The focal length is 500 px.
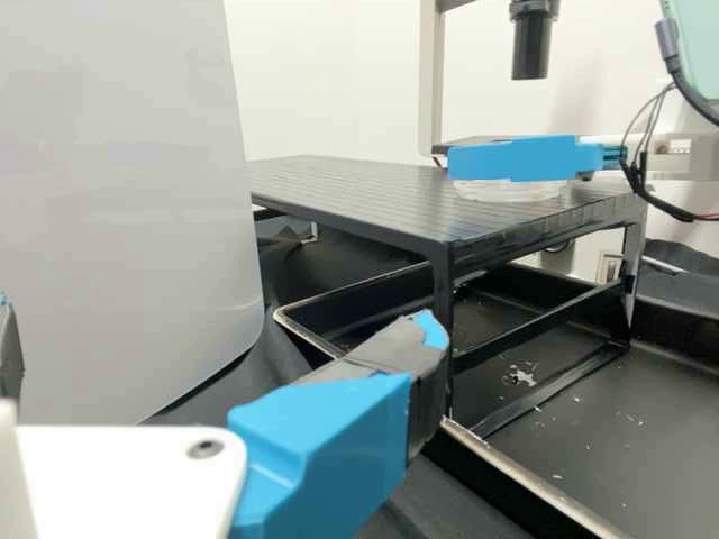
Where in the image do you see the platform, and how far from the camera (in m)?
[371, 202], 0.422 m

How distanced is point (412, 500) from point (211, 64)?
0.35 metres

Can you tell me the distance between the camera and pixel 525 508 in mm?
273

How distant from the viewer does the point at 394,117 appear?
1.11 m

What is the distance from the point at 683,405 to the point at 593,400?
0.205 feet

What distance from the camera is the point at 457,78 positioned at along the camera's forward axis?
0.96m

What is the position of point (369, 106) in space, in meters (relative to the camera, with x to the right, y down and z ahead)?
(0.028, -0.375, 1.144)

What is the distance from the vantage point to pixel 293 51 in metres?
1.04

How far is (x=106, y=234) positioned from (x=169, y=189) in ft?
0.19

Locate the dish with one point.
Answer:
(511, 191)

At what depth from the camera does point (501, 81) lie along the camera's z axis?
89.3 centimetres

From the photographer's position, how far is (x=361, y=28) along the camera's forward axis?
1103mm

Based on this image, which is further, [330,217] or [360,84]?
[360,84]

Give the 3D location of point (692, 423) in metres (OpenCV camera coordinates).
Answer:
(0.239, 0.109, 0.363)

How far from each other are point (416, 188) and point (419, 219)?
0.429ft

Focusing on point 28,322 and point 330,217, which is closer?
point 28,322

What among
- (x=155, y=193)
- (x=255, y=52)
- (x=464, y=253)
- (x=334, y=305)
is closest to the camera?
(x=464, y=253)

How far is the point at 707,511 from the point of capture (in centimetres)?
29.1

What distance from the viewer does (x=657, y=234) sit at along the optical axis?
0.75 meters
